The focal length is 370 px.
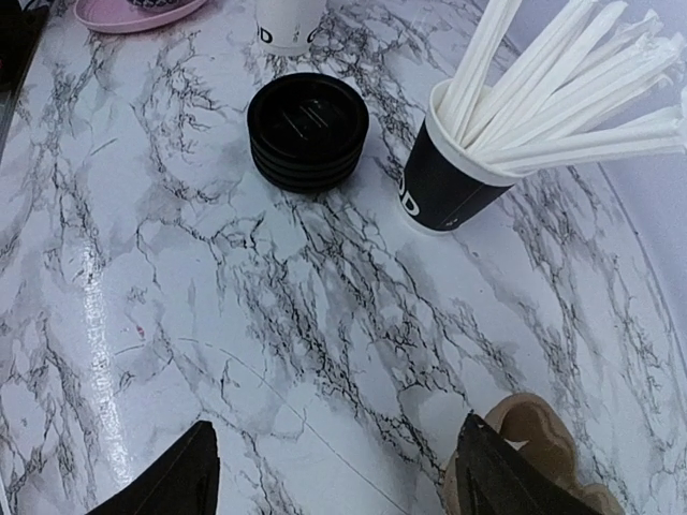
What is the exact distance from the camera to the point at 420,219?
11.32 inches

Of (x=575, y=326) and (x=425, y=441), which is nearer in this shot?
(x=425, y=441)

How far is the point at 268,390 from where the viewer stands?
23.2 cm

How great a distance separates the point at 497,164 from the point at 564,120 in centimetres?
5.0

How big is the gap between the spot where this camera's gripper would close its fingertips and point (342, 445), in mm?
153

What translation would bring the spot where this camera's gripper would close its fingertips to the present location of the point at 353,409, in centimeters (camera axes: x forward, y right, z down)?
(14.4, 1.2, 5.3)

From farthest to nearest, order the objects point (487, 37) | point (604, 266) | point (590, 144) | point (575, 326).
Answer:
point (604, 266) > point (575, 326) > point (487, 37) > point (590, 144)

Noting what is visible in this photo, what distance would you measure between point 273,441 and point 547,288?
27.5 cm

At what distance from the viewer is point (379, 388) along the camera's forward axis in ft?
0.81

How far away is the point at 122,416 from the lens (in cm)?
20.3

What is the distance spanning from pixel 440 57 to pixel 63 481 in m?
0.59

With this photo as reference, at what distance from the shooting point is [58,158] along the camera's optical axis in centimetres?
26.8

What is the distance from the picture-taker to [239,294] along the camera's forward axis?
25.5 cm

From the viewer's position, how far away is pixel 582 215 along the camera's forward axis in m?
0.36

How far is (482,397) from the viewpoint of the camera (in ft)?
0.84

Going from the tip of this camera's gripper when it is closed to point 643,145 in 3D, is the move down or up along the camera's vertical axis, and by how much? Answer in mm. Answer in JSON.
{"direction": "up", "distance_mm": 102}

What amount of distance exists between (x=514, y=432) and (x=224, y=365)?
0.707ft

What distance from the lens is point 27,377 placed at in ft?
0.64

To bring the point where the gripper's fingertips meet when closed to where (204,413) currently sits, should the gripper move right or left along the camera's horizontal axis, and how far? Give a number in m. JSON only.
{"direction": "left", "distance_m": 0.086}

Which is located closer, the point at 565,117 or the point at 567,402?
the point at 565,117

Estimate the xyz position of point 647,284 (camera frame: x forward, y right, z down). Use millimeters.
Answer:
(350, 395, 38)

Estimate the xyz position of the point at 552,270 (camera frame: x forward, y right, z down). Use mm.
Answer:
(320, 213, 16)

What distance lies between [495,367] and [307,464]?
16.3 cm

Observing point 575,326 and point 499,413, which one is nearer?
point 499,413

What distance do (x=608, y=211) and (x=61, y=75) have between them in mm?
679

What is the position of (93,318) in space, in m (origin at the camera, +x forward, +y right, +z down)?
(0.225, -0.172, 0.045)

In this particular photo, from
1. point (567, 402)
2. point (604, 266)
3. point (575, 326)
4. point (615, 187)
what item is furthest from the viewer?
point (615, 187)
